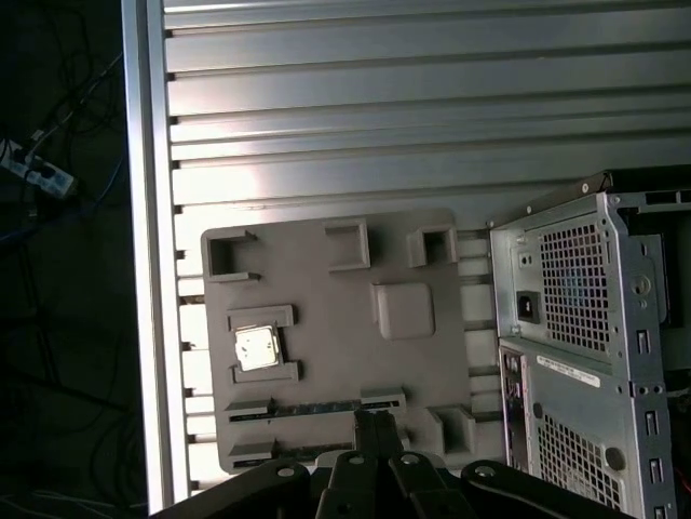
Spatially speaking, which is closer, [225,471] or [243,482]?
[243,482]

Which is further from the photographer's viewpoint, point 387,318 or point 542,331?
point 542,331

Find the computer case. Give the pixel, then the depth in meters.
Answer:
(572, 314), 0.270 meters

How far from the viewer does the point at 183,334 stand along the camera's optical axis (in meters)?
0.367

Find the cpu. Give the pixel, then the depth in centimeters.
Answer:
[258, 348], 34.8 centimeters

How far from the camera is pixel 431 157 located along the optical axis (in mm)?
375

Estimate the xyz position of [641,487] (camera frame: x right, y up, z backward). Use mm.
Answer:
(137, -103, -195)

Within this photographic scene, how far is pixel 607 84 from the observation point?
37.9cm

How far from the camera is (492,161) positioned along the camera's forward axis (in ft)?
1.231

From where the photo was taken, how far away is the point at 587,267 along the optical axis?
0.249m

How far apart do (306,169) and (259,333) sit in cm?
14.6

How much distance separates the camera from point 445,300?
36.5 centimetres

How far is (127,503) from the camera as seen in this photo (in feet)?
3.848

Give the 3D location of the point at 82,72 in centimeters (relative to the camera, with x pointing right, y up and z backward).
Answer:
(-74.6, 54.5, -119.8)

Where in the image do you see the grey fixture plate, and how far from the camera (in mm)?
[324, 314], 362 mm

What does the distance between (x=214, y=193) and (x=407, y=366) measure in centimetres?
22.4

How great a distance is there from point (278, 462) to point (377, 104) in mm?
334

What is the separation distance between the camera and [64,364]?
116.8cm

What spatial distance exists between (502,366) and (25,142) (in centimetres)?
138.2

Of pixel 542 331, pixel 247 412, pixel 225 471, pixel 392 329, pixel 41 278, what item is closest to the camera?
pixel 392 329
